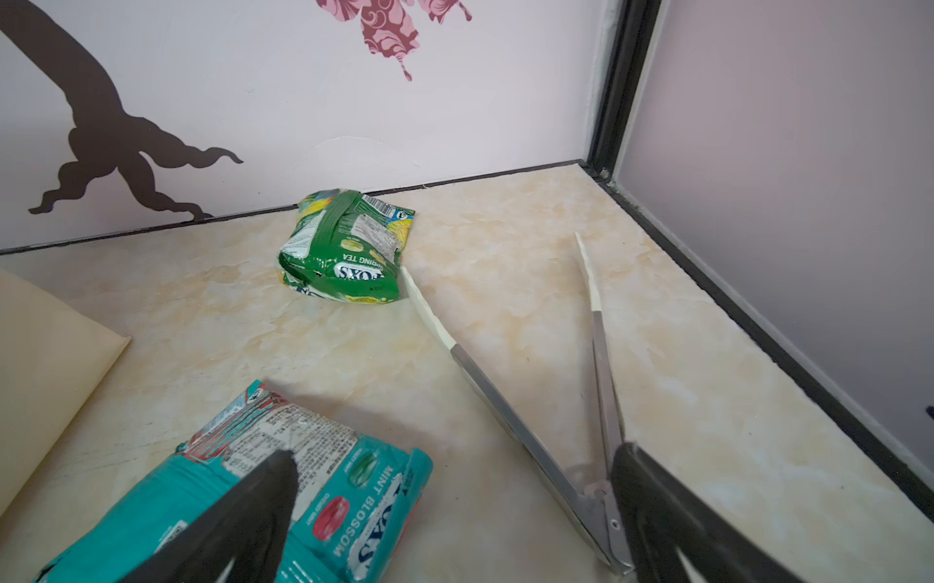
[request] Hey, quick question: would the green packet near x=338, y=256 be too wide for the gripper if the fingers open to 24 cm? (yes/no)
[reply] no
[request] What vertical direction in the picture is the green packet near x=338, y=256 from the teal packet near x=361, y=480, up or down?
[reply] up
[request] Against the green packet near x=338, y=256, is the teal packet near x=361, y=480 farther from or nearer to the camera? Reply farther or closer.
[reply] closer
